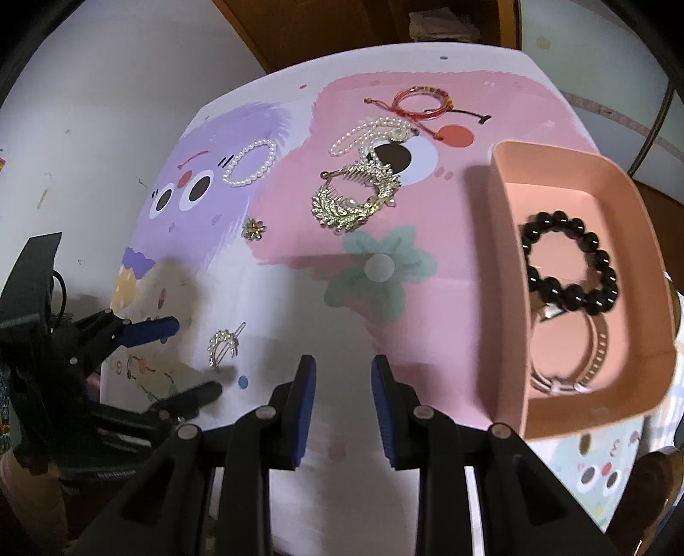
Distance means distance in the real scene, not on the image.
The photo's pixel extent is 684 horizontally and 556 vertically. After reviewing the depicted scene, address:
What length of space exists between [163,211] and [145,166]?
0.72 metres

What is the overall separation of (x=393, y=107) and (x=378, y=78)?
8.8 cm

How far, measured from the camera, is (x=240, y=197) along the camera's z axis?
0.25 meters

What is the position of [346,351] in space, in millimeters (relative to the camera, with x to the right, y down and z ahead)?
(2, 38, 171)

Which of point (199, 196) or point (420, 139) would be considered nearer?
point (420, 139)

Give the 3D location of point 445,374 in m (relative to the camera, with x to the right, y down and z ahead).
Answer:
(0.063, 0.049, 0.147)

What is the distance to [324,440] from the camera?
15.8 cm

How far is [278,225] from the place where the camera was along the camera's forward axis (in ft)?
0.72

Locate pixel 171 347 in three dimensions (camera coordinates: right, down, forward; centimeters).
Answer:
(-18.0, 5.6, 22.8)

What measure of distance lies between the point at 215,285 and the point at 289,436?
196 millimetres

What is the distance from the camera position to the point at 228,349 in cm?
20.2

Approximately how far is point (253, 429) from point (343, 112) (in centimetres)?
30.5

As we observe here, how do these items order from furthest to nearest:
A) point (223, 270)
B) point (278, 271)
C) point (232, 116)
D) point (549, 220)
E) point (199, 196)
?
point (232, 116)
point (199, 196)
point (223, 270)
point (278, 271)
point (549, 220)

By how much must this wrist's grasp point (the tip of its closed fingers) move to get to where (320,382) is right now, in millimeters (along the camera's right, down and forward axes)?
(-16, 23, 41)

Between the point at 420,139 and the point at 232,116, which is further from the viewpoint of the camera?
the point at 232,116

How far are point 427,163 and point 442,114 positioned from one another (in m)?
0.08

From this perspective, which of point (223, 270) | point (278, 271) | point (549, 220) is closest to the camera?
point (549, 220)

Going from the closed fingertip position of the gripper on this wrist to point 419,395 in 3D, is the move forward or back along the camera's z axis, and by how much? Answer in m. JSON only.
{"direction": "forward", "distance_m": 0.019}

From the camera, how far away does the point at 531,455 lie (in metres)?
0.05

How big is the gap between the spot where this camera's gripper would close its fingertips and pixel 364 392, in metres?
0.04

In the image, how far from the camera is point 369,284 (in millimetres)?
179

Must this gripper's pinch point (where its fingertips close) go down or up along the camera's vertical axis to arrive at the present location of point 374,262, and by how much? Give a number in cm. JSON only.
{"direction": "up", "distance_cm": 5.9}

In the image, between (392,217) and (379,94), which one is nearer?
(392,217)

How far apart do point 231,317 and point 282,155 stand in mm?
178

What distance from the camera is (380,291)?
6.88 inches

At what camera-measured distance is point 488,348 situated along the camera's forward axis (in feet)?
0.47

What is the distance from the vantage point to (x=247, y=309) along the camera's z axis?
206 mm
